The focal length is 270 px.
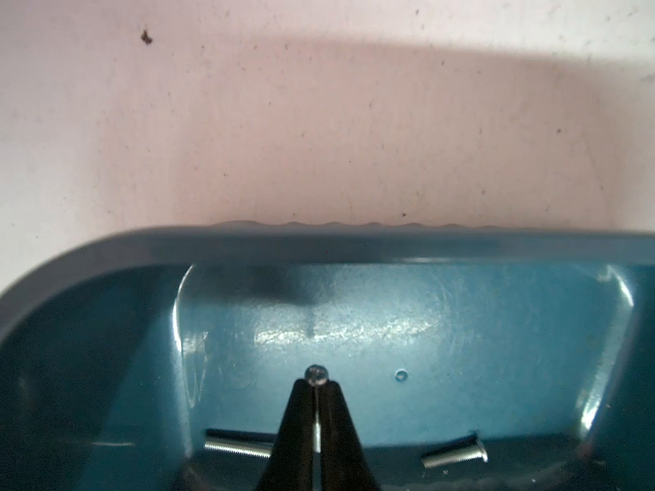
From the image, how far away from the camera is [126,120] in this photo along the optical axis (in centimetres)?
9.7

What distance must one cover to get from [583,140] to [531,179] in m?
0.025

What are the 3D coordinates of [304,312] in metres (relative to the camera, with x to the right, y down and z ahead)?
(-0.011, 0.029, 0.125)

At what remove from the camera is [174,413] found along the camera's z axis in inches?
5.07

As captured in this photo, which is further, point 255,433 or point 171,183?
point 255,433

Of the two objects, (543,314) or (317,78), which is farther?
(543,314)

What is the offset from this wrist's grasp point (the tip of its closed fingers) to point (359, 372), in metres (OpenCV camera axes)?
(0.020, 0.009, 0.041)

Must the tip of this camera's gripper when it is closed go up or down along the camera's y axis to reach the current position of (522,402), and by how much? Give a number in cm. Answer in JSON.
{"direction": "down", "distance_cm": 2.9}

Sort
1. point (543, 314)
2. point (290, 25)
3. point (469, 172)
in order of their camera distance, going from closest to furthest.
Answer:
point (290, 25)
point (469, 172)
point (543, 314)

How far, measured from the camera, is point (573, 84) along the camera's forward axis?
112 millimetres

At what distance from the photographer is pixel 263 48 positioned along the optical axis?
96 mm

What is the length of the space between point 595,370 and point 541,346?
37 mm

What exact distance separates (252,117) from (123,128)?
1.87 inches

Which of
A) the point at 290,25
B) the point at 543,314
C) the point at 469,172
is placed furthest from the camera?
the point at 543,314

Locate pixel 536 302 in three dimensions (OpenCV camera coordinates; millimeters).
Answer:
(99, 26, 136)

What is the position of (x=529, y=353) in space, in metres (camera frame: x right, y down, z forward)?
(0.101, 0.051, 0.143)

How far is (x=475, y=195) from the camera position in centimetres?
12.0

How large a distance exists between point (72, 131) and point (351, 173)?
10.6 cm

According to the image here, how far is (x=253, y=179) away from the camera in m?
0.108

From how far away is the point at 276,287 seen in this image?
0.120m

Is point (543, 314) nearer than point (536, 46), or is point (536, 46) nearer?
point (536, 46)

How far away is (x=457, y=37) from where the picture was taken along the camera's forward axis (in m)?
0.103

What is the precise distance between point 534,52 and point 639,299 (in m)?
0.120

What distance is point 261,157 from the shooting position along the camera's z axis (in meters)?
0.106

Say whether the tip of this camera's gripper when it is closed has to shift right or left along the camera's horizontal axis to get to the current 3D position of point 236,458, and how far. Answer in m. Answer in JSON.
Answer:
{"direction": "left", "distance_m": 0.043}

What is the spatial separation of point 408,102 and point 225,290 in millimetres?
104

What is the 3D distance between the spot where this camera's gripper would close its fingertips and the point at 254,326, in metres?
0.043
